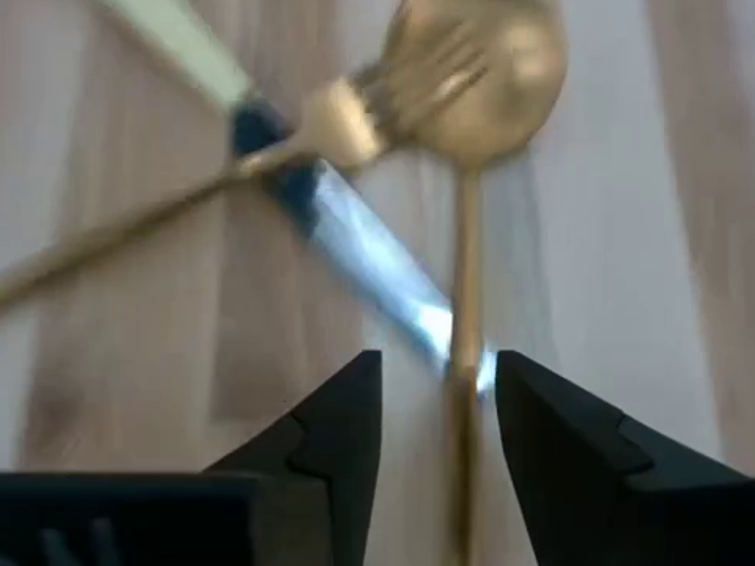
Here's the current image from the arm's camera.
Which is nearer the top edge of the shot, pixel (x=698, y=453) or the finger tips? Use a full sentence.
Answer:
The finger tips are nearer the top of the shot than pixel (x=698, y=453).
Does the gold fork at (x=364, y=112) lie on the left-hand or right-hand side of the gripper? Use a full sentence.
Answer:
From the hand's current position, the gold fork at (x=364, y=112) is to the left.
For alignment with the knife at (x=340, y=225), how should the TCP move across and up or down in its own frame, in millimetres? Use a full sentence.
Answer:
Move the gripper 24 millimetres to the left and 24 millimetres up.
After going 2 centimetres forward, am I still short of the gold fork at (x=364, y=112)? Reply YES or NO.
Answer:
YES
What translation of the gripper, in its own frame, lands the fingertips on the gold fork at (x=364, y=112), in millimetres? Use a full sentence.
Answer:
The gripper should go 18 millimetres to the left, 51 millimetres up and 42 millimetres forward.
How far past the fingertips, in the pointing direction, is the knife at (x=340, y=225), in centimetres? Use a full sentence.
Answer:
The axial distance from the jaws to the knife at (x=340, y=225) is 3.0 centimetres.
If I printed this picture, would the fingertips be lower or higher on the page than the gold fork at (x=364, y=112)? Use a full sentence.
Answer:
In the picture, the fingertips appear lower than the gold fork at (x=364, y=112).
